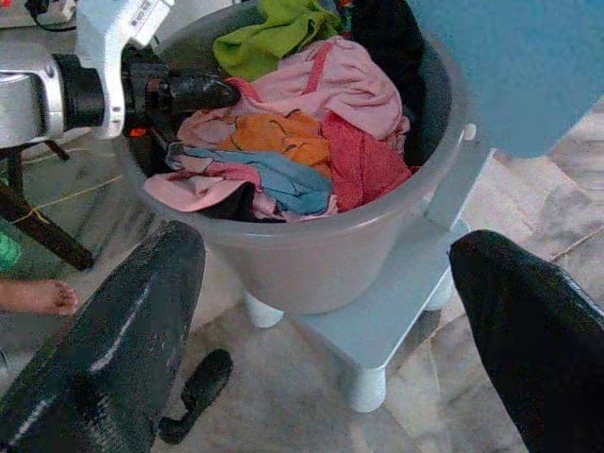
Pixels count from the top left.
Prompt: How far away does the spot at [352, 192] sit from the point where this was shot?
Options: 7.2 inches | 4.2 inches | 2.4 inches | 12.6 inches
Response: 12.6 inches

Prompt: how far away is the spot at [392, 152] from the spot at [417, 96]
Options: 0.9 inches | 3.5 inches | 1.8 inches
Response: 3.5 inches

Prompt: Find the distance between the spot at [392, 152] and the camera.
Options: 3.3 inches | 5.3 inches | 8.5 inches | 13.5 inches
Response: 13.5 inches

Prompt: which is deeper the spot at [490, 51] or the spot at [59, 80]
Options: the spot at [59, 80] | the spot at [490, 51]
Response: the spot at [490, 51]

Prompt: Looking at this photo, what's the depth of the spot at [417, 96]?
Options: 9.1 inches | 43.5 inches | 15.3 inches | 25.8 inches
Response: 15.3 inches

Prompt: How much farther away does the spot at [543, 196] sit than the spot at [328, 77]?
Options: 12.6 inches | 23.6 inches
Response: 23.6 inches

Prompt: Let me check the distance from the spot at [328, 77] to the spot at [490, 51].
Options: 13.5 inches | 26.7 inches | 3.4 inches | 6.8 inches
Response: 6.8 inches

